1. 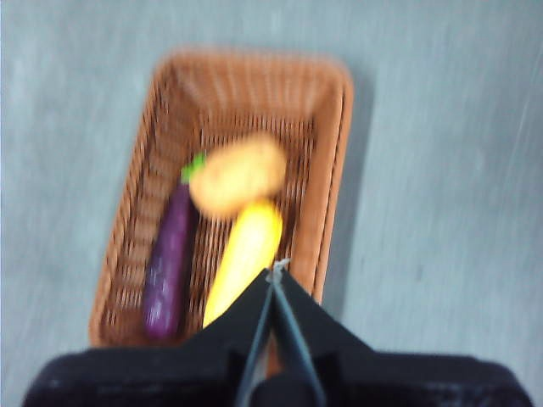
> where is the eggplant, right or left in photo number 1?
Left
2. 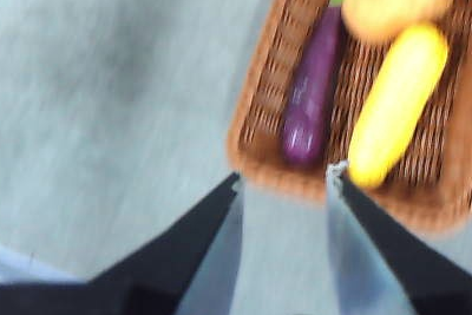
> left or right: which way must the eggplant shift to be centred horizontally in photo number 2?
Left
